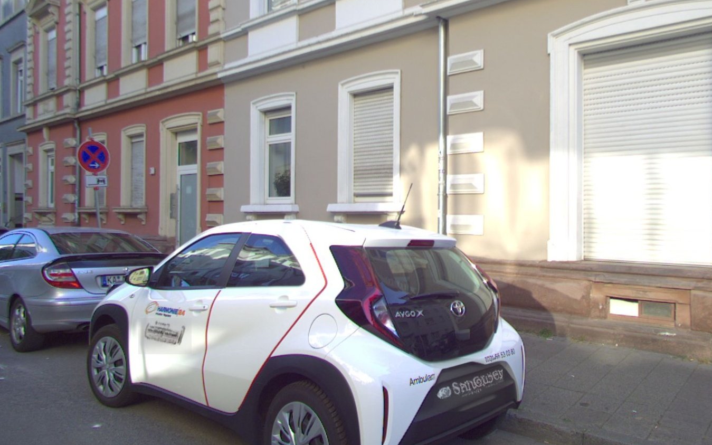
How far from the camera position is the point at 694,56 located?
5310mm

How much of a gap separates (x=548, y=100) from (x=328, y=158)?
3950 millimetres

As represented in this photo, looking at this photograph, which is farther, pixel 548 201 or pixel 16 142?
pixel 16 142

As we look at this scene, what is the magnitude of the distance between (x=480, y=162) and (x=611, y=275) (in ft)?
6.92

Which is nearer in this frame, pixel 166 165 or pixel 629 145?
pixel 629 145

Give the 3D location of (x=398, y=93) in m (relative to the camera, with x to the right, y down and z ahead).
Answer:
(0.66, -1.91, 7.91)

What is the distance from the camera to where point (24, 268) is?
6324 millimetres

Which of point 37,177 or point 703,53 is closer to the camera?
point 703,53

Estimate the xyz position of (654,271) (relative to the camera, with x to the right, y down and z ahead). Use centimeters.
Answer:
(311, 49, 531)

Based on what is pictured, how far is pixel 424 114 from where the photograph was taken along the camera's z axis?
7601mm

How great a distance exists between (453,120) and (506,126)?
2.71 feet

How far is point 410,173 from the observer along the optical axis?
776 cm

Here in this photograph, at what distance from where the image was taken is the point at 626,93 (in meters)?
5.80

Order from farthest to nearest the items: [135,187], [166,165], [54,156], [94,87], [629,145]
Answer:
[54,156] → [94,87] → [135,187] → [166,165] → [629,145]

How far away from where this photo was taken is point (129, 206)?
46.5 feet

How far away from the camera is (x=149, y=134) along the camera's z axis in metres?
13.1

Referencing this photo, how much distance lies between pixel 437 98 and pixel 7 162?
1892 cm

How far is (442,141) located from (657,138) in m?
2.70

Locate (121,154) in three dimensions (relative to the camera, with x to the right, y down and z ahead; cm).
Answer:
(-610, -173, 1412)

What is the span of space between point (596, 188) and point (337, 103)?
4.47 m

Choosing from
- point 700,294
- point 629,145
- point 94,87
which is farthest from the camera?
point 94,87

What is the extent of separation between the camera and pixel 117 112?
14302mm

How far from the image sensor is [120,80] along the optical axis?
46.1ft
